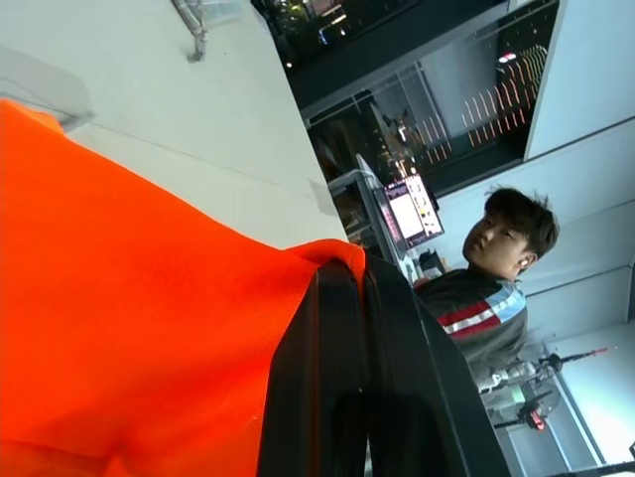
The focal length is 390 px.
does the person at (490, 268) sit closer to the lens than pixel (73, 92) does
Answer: no
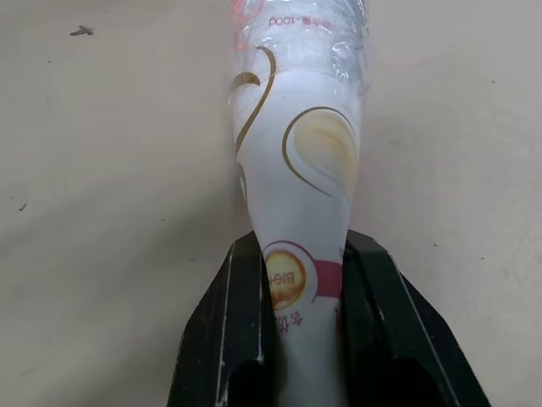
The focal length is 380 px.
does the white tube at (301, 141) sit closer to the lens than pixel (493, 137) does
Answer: yes
